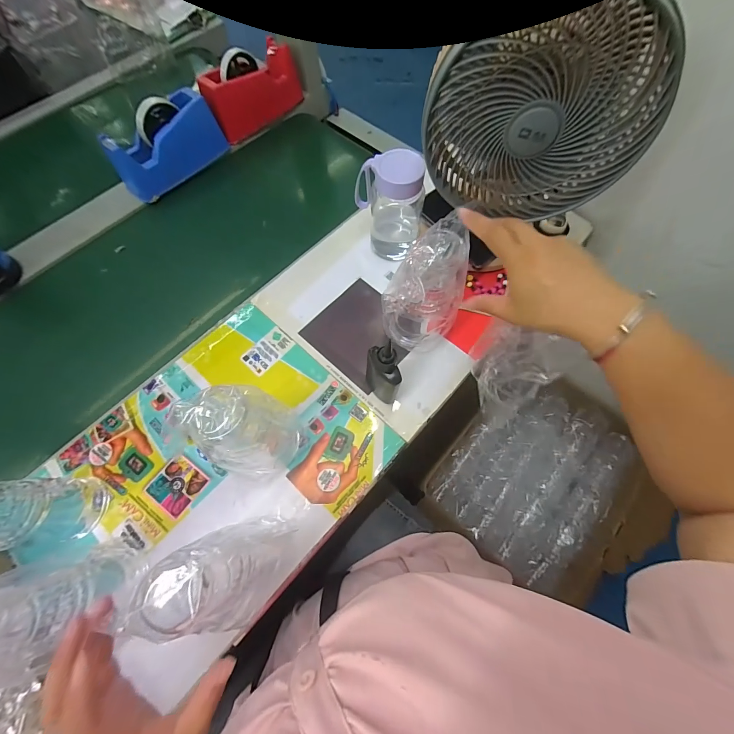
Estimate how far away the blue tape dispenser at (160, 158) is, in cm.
60.4
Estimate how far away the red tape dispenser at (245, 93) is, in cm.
66.9
